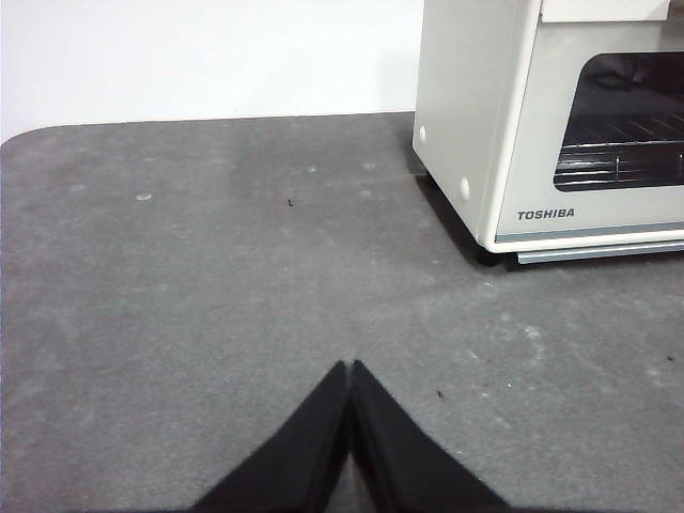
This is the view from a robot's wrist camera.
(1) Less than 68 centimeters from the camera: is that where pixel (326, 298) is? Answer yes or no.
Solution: Yes.
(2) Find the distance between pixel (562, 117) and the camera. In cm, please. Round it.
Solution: 30 centimeters.
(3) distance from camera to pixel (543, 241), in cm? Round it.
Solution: 35 centimeters.
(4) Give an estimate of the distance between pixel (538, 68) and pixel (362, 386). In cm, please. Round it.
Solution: 24 centimeters.
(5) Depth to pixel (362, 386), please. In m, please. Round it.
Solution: 0.10 meters.
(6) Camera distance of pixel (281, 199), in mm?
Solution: 476 millimeters.
